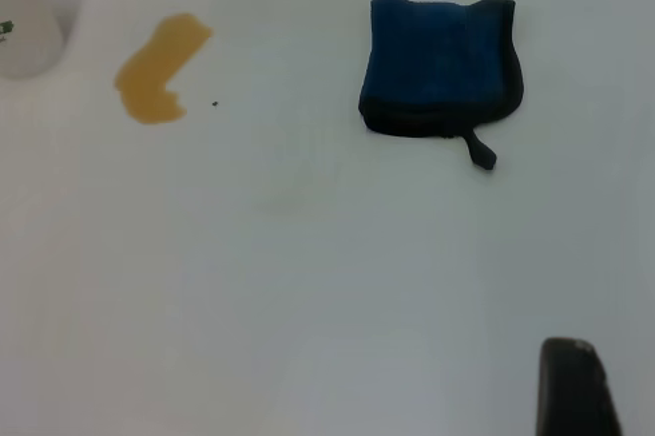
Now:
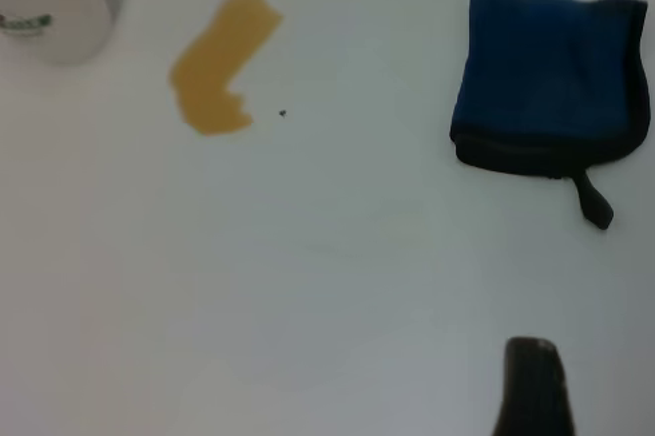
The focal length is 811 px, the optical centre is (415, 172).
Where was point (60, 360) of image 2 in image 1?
[18, 310]
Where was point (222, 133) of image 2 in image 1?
[162, 121]
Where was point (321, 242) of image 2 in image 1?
[251, 199]
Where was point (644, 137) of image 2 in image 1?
[520, 101]
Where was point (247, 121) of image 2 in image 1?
[184, 111]
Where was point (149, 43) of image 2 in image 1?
[96, 57]
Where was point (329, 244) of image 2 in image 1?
[258, 200]
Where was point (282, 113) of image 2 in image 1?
[214, 104]
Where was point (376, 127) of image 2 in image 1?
[296, 109]
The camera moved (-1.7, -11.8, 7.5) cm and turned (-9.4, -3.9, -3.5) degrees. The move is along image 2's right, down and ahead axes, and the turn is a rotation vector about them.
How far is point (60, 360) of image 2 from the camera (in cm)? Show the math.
Match in image 1: (18, 310)
Lens distortion: small
Without the rotation = (18, 310) rotated by (9.4, 3.9, 3.5) degrees = (85, 152)
Shift in y = 152 - 360 = -208 px
Pixels from centre = 152 - 172 = -20 px
Depth = (focal length * move down - pixels from centre * move ahead) / shift = (811 * (-11.8) - (-20) * 7.5) / (-208) = (-9569.8 - (-150)) / (-208) = -9419.8 / (-208) = 45.3 cm
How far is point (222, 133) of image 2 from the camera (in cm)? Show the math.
Match in image 1: (162, 121)
Lens distortion: small
Without the rotation = (162, 121) rotated by (9.4, 3.9, 3.5) degrees = (224, -27)
Shift in y = -27 - 133 = -160 px
Pixels from centre = -27 - 172 = -199 px
Depth = (focal length * move down - pixels from centre * move ahead) / shift = (811 * (-11.8) - (-199) * 7.5) / (-160) = (-9569.8 - (-1492.5)) / (-160) = -8077.3 / (-160) = 50.5 cm
